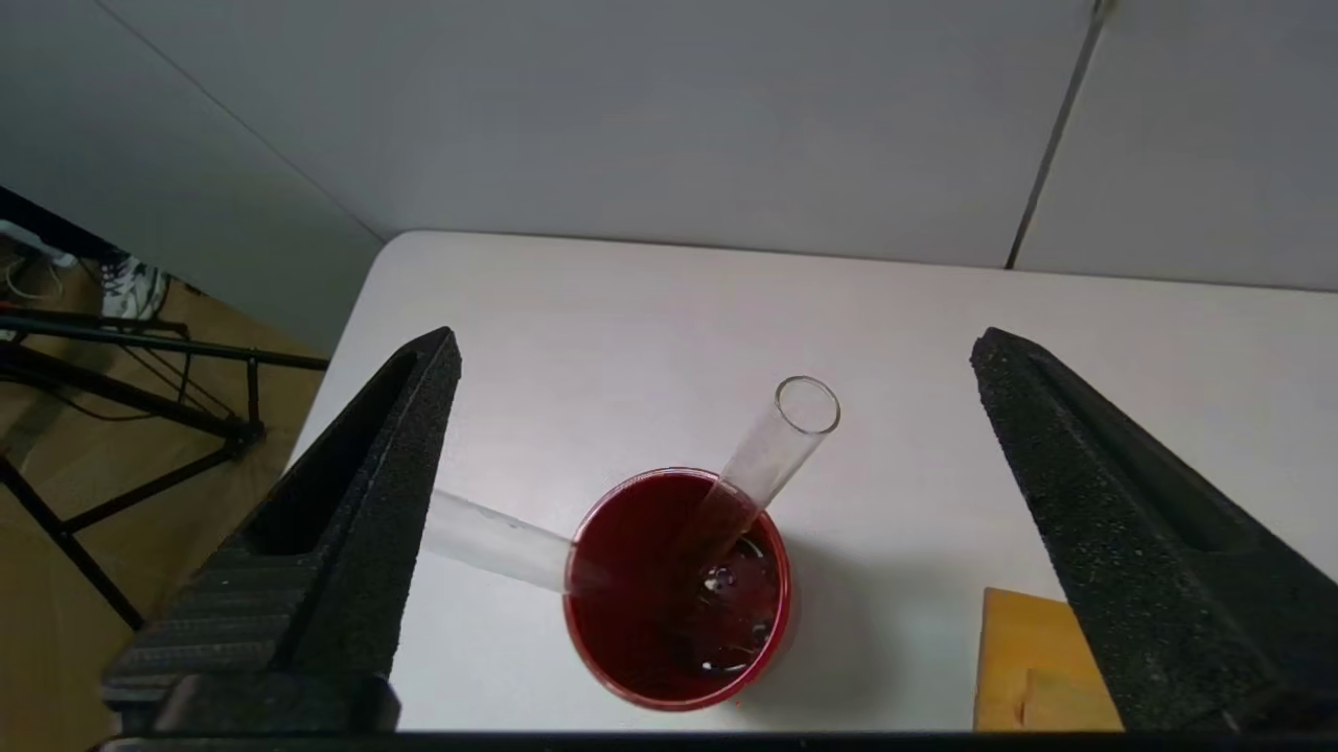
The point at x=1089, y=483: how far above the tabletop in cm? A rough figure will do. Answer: approx. 23cm
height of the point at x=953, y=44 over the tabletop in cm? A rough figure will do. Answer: approx. 15cm
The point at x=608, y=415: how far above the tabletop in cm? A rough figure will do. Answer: approx. 0cm
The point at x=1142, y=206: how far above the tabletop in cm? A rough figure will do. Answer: approx. 6cm
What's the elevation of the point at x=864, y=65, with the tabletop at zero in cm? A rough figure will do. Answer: approx. 14cm
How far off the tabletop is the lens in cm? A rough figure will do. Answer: approx. 33cm
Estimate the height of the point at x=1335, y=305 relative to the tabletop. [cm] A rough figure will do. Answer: approx. 0cm
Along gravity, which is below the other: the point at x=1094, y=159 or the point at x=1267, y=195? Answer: the point at x=1267, y=195
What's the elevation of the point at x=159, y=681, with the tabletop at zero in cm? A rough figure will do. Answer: approx. 28cm
